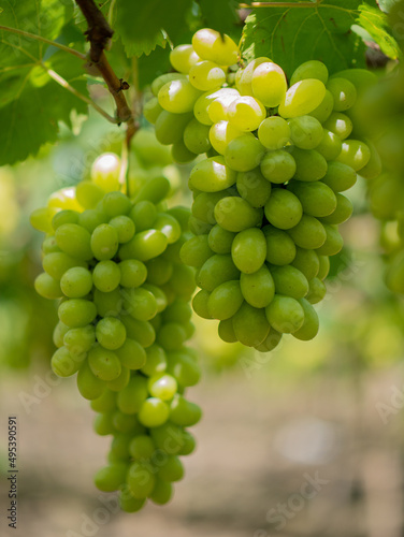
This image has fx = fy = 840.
**Of the two, the surface at (x=130, y=431) and the surface at (x=255, y=327), which is closest to the camera?**
the surface at (x=255, y=327)

**Is the gap between the camera and the surface at (x=330, y=135) smaller than 0.72 metres?**
yes

**Guess how far the bunch of green grapes at (x=125, y=324) is from the lens.**
0.449 metres

